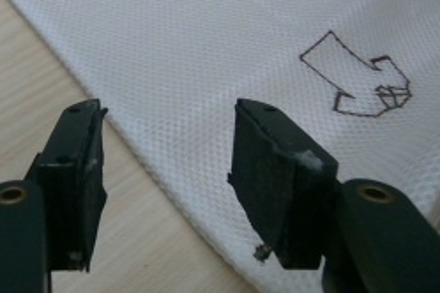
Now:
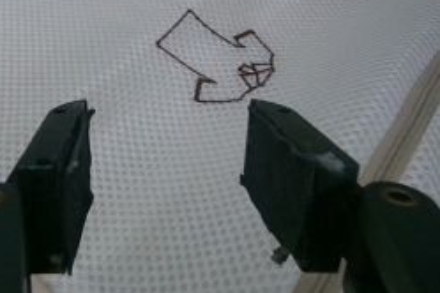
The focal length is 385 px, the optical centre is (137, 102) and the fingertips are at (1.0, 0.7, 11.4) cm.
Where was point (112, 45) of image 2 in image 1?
[259, 52]
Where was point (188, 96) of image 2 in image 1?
[328, 105]
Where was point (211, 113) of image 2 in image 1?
[349, 124]
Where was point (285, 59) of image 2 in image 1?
[420, 86]
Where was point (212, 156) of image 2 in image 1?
[351, 159]
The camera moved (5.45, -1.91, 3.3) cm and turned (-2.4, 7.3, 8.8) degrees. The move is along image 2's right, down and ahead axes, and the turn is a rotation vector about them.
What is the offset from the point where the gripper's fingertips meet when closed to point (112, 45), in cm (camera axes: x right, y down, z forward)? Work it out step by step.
In image 1: (259, 52)
Lens distortion: small
With the camera's turn undone = (259, 52) rotated by (2.4, -7.3, -8.8) degrees = (198, 23)
Disparity in x = 198 − 112 = 86 px
Pixels from centre = 198 − 137 = 61 px
Depth = (focal length × move right − pixels from centre × move ahead) / disparity = (385 × 5.45 − 61 × 3.3) / 86 = (2098.25 − 201.3) / 86 = 1896.95 / 86 = 22.1 cm
Right of the camera = (x − centre x) × depth / focal length = (112 − 137) × 22.1 / 385 = -1.4 cm
Down from the camera = (y − centre y) × depth / focal length = (45 − 102) × 22.1 / 385 = -3.3 cm
Offset = (right, down, depth) − fingertips = (-1.4, -3.3, 22.1) − (1.0, 0.7, 11.4) = (-2.4, -4.0, 10.7) cm
Would the fingertips close on that exact spot? no
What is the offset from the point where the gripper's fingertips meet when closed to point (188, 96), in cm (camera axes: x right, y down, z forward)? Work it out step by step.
In image 1: (328, 105)
Lens distortion: small
With the camera's turn undone = (328, 105) rotated by (2.4, -7.3, -8.8) degrees = (268, 65)
Disparity in x = 268 − 188 = 80 px
Pixels from centre = 268 − 137 = 131 px
Depth = (focal length × move right − pixels from centre × move ahead) / disparity = (385 × 5.45 − 131 × 3.3) / 80 = (2098.25 − 432.3) / 80 = 1665.95 / 80 = 20.8 cm
Right of the camera = (x − centre x) × depth / focal length = (188 − 137) × 20.8 / 385 = 2.8 cm
Down from the camera = (y − centre y) × depth / focal length = (96 − 102) × 20.8 / 385 = -0.3 cm
Offset = (right, down, depth) − fingertips = (2.8, -0.3, 20.8) − (1.0, 0.7, 11.4) = (1.8, -1.0, 9.4) cm
Would the fingertips close on that exact spot? no
